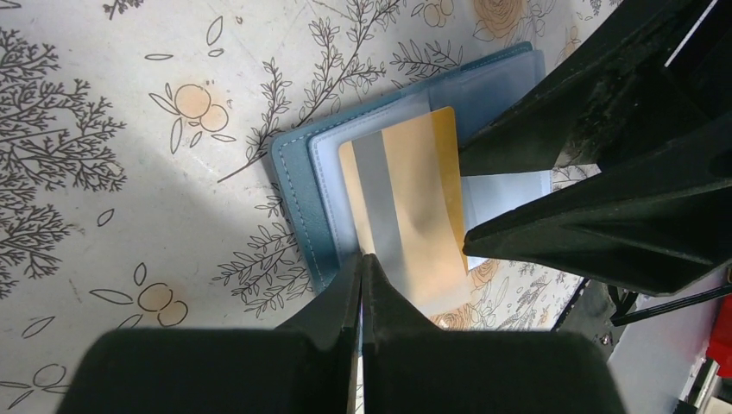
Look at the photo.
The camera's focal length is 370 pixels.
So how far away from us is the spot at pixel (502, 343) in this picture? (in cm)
about 3.2 centimetres
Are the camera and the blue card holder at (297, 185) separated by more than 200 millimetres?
no
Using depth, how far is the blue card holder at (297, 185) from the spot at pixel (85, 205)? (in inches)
about 2.4 inches
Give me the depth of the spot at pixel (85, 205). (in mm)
about 99 millimetres
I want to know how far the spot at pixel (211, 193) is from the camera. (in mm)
about 117 millimetres
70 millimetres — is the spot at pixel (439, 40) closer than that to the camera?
no
